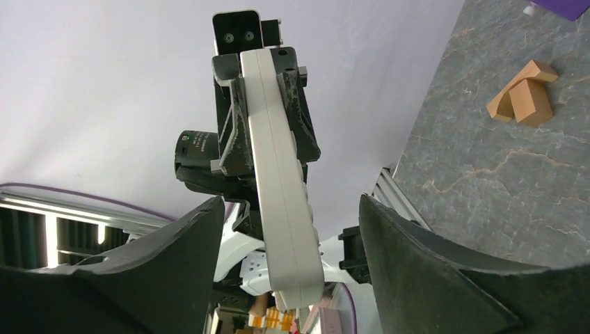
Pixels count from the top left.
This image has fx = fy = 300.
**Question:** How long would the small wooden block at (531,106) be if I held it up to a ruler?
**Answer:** 5.7 centimetres

